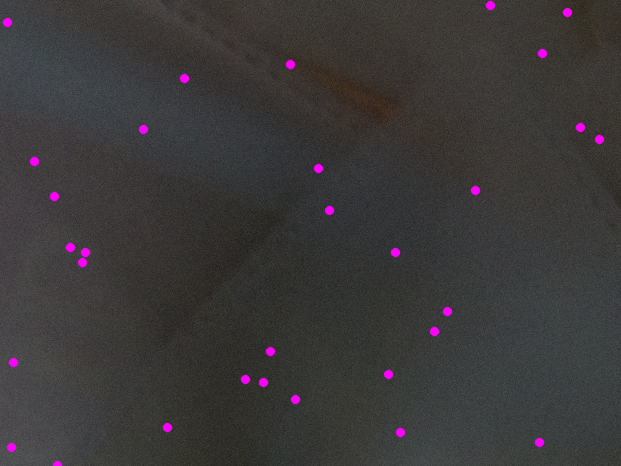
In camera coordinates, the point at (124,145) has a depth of 8 cm.
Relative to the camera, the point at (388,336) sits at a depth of 8 cm.
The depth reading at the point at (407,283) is 8 cm.
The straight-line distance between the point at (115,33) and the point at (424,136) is 3 cm.
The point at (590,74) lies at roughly 8 cm from the camera.
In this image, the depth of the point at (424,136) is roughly 8 cm.
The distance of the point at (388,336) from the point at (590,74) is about 3 cm.
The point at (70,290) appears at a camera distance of 9 cm.
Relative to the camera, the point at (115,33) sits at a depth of 8 cm.
